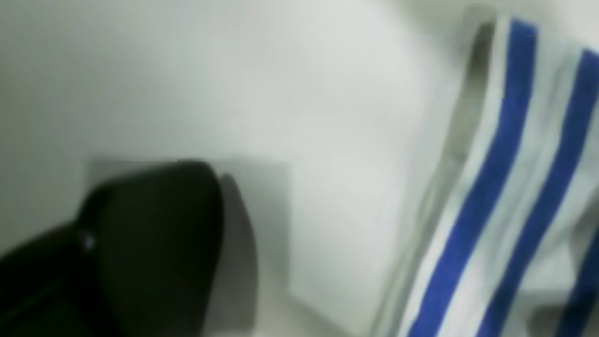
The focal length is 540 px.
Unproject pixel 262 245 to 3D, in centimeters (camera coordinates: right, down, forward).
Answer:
(-0.7, 1.7, 12.5)

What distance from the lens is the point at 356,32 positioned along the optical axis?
0.121 m

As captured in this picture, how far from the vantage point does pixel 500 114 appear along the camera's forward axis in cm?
10.8

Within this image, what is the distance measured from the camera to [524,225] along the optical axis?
104 mm

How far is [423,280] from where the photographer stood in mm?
111

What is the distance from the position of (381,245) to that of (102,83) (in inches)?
2.89

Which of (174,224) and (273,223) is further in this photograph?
(273,223)

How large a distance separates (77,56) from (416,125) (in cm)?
7.9

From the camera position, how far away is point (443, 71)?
0.376 ft

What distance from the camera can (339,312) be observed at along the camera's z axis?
4.66 inches

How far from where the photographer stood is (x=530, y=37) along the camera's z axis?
0.105m

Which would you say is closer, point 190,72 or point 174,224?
point 174,224

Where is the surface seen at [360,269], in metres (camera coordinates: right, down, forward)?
(0.013, 0.022, 0.117)

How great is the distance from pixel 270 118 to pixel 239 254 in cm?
3.1

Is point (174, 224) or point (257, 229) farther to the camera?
point (257, 229)

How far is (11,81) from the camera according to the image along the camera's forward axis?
14.5 centimetres

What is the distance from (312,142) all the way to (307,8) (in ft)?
0.097

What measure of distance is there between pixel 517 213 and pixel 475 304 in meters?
0.021

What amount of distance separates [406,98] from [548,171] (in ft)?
0.113

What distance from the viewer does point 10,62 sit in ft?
0.478

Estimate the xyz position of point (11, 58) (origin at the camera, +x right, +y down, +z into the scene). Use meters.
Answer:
(-0.063, -0.024, 0.146)
